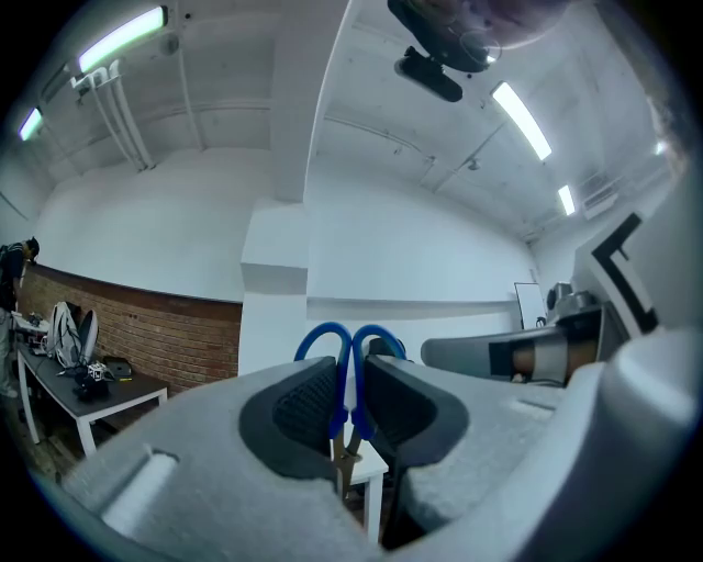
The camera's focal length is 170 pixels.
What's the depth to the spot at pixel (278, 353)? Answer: The range from the camera to the spot at pixel (278, 353) is 90.8 cm.
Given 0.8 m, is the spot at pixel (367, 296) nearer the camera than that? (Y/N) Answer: N
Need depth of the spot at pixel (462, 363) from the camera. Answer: In this image, the depth of the spot at pixel (462, 363) is roughly 8.2 cm.
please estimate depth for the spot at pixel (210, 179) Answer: Measured from the camera, the spot at pixel (210, 179) is 116.0 cm away.
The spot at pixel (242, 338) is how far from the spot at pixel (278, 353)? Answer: distance from the spot at pixel (278, 353) to the spot at pixel (242, 338) is roughly 24.4 cm
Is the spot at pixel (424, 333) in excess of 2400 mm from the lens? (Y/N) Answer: N
